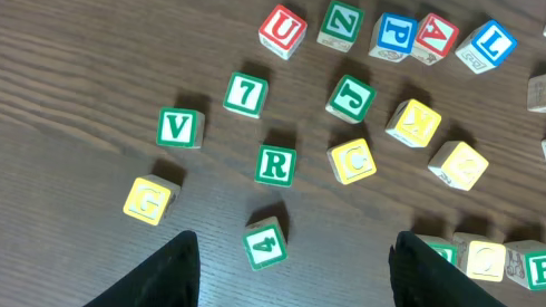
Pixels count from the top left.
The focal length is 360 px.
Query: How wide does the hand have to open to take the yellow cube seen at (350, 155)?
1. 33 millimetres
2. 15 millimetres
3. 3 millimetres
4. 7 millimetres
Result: 1
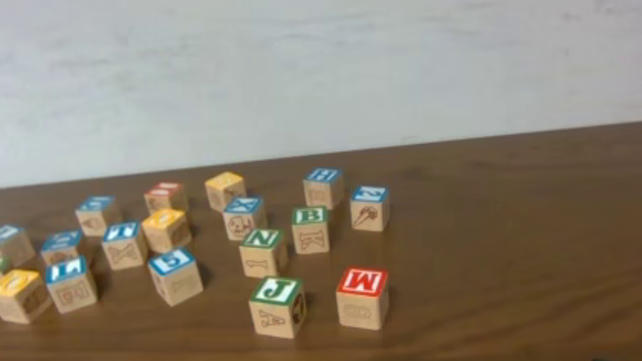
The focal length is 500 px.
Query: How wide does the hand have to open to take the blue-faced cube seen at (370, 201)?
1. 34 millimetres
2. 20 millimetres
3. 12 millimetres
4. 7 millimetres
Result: 1
